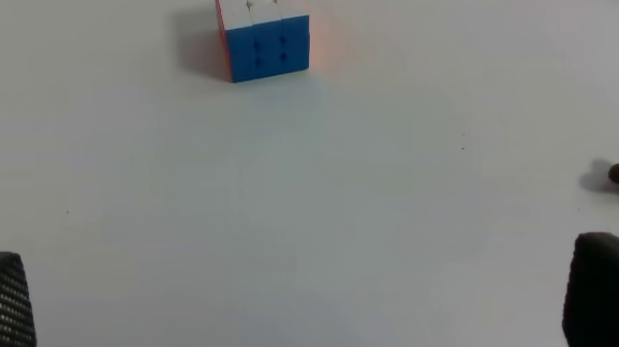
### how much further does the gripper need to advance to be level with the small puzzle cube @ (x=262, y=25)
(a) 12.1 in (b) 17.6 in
(a) 12.1 in

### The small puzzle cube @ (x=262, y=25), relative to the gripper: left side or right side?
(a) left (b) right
(a) left

